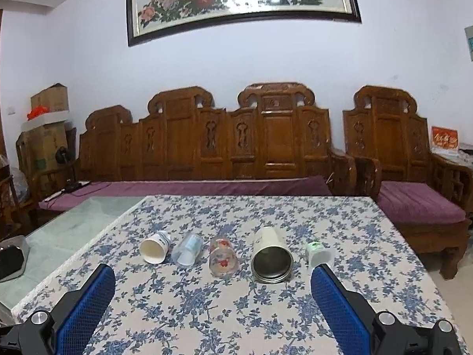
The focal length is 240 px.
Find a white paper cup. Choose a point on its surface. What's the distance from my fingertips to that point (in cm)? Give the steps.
Where the fingertips would meet: at (214, 266), depth ~ 12.9 cm
White paper cup: at (154, 249), depth ~ 58.9 cm
Ahead = object depth - fingertip depth = 58.9 - 12.9 = 46.0 cm
Right of the fingertips ~ -14.8 cm
Down from the fingertips ~ 9.0 cm
Distance = sqrt(ahead**2 + right**2 + down**2) = sqrt(46.0**2 + (-14.8)**2 + 9.0**2) = 49.2 cm
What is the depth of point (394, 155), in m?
1.283
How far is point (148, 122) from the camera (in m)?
1.778
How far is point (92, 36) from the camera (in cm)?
167.4
